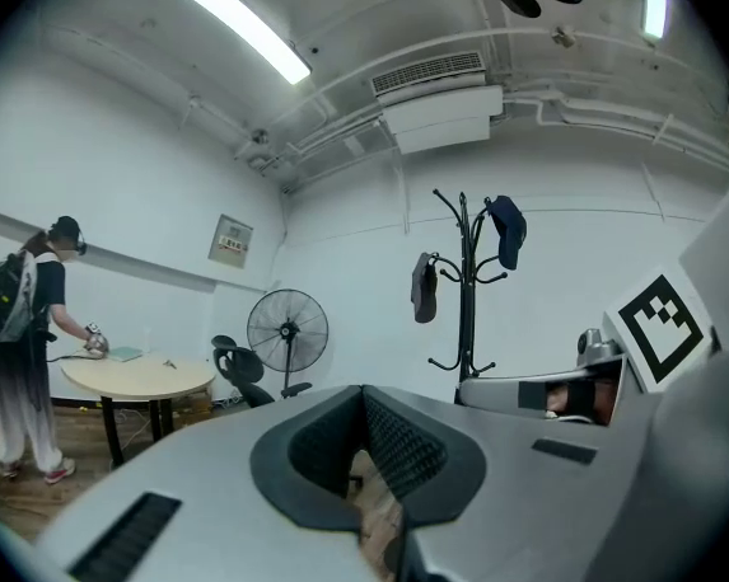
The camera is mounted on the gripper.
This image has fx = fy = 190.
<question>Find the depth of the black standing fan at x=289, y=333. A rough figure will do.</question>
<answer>The camera is 180 cm from the black standing fan at x=289, y=333.</answer>
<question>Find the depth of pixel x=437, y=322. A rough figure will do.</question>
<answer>The camera is 154 cm from pixel x=437, y=322.</answer>
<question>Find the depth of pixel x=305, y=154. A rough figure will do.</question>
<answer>The camera is 218 cm from pixel x=305, y=154.</answer>
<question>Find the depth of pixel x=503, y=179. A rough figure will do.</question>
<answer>The camera is 157 cm from pixel x=503, y=179.</answer>
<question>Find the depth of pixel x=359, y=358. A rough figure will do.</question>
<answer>The camera is 174 cm from pixel x=359, y=358.</answer>
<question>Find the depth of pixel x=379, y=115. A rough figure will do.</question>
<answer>The camera is 165 cm from pixel x=379, y=115.</answer>
